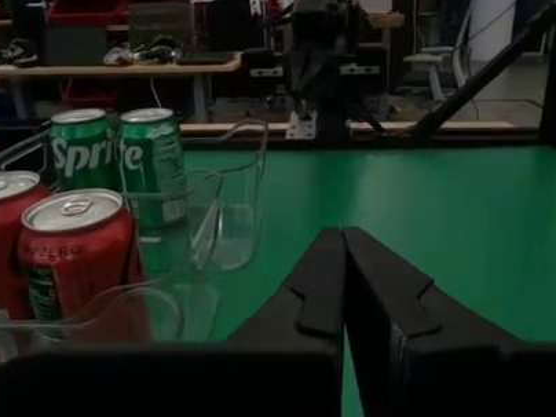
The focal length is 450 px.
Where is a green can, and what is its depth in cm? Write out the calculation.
Location: (150, 149)
Endpoints: (145, 108), (158, 227)
Size in the image = √((158 − 145)² + (227 − 108)²) = 120 px
Real size ≈ 13.1 cm
Distance = focal length × real size / size in the image = 450 × 13.1 / 120 = 49.1 cm
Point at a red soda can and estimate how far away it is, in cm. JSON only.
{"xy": [77, 245], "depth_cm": 24.5}
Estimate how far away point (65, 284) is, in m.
0.247
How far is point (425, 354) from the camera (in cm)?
5.4
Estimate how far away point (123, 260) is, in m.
0.262
